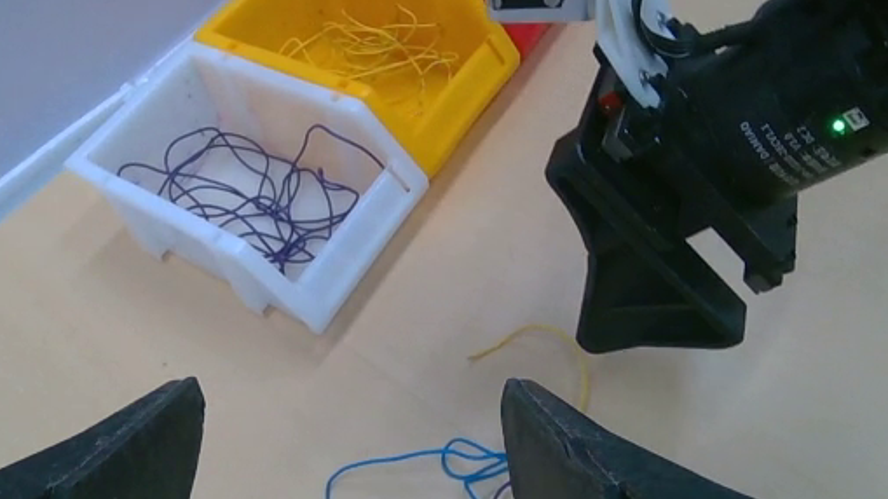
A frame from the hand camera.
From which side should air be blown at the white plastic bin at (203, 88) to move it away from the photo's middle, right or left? Right.
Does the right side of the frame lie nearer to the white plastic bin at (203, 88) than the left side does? No.
